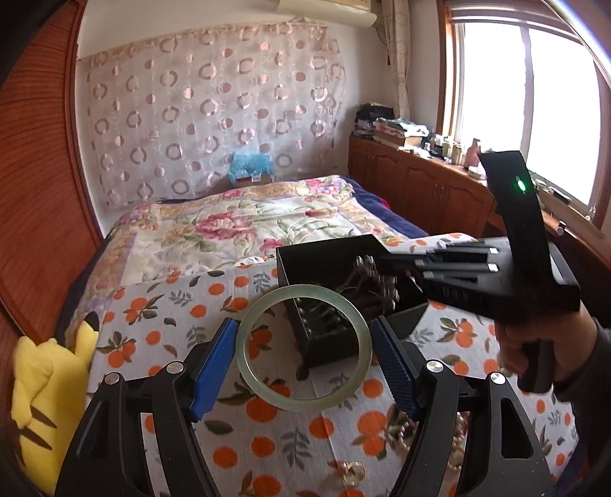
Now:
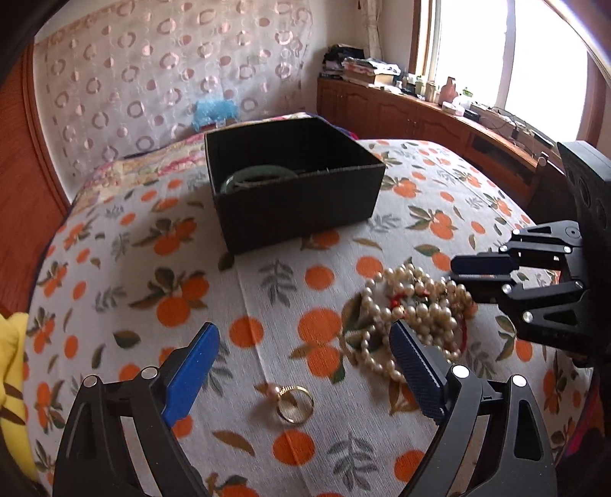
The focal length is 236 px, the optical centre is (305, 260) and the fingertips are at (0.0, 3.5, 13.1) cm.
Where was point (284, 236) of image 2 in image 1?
[347, 353]
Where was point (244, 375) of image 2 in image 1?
[320, 456]
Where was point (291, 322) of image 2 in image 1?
[352, 420]
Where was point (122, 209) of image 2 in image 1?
[188, 297]
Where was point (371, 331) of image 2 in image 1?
[405, 426]
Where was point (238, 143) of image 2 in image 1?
[299, 253]
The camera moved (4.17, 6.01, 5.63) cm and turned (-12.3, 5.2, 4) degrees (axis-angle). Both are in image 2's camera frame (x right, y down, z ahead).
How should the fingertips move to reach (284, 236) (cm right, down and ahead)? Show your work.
Match in image 1: (347, 353)
Lens distortion: too large to triangulate
Depth: about 17.7 cm
Right of the camera = (x - centre x) * depth / focal length = (284 - 305) * 17.7 / 236 = -1.6 cm
Down from the camera = (y - centre y) * depth / focal length = (236 - 260) * 17.7 / 236 = -1.8 cm
Offset = (right, down, depth) - fingertips = (-1.6, -1.8, 17.7) - (0.0, 3.5, 13.1) = (-1.6, -5.3, 4.6) cm
Between the fingers? no
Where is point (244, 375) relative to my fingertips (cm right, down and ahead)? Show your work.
Match in image 1: (320, 456)
Lens distortion: too large to triangulate
Depth: about 11.7 cm
Right of the camera: about -3.4 cm
Down from the camera: about 6.4 cm
Offset = (right, down, depth) - fingertips = (-3.4, 6.4, 11.7) - (0.0, 3.5, 13.1) = (-3.4, 2.9, -1.4) cm
Between the fingers? no
